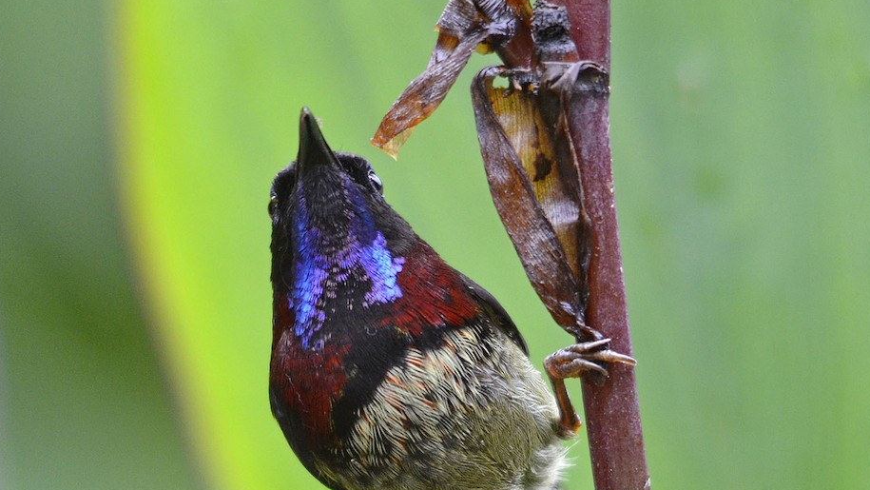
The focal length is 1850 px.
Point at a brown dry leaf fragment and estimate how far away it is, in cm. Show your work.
Position in the image: (532, 190)
Opposite edges: (494, 67), (576, 334)
Size in pixels = sqrt((576 - 494)^2 + (334 - 67)^2) = 279 px
Real size: about 3.9 cm
Depth = focal length * real size / size in pixels = 1850 * 3.9 / 279 = 25.9 cm
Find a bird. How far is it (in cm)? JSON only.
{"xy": [428, 391], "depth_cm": 32.8}
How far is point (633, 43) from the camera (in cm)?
34.7
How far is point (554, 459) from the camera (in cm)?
36.0
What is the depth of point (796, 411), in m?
0.338
